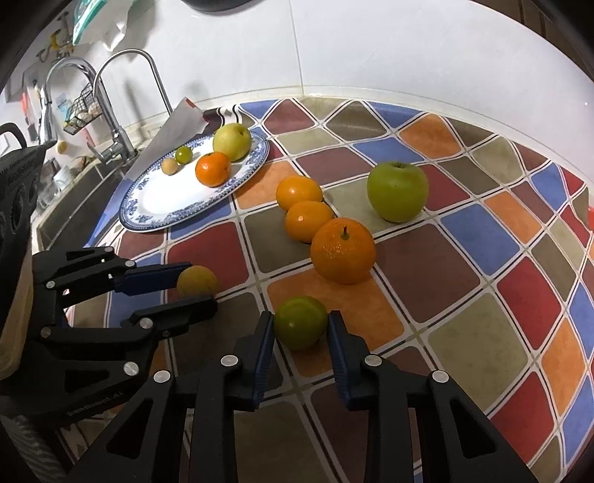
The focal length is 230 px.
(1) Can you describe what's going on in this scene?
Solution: Black grippers are reaching over a colourful tiled kitchen counter, and one is at a small green fruit. Oranges and other fruit sit on the tiles and on a decorated plate, with a metal sink and tap off to the left.
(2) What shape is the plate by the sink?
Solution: The plate is oval.
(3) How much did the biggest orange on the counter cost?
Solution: I can't tell what it cost from the photo.
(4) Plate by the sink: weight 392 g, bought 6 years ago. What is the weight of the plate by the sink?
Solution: The plate weighs 392 g.
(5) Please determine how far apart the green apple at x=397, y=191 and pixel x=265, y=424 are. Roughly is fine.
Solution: From the green apple at x=397, y=191 to pixel x=265, y=424 it is 17 cm.
